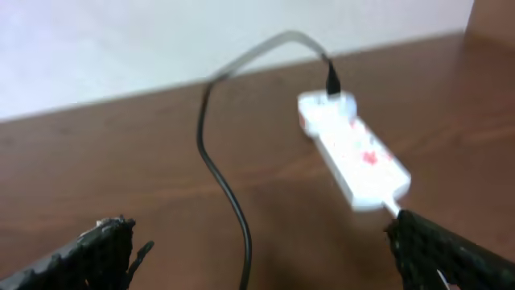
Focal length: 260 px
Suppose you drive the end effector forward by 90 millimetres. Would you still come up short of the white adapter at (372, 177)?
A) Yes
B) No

A)

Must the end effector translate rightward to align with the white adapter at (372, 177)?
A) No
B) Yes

B)

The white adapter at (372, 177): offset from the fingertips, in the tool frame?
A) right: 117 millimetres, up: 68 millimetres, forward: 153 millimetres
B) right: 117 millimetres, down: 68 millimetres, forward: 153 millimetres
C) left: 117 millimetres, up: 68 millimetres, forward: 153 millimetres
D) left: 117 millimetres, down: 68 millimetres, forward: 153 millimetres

B)

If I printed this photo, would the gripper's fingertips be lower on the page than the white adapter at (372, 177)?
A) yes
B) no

A)

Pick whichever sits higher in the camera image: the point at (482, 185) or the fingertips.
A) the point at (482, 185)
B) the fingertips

A)

